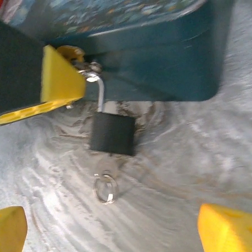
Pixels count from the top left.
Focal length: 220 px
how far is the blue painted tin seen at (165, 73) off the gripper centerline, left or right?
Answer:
Right: 3.4 centimeters.
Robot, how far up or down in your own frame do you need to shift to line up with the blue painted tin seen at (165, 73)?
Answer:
Up: 4.7 centimeters.
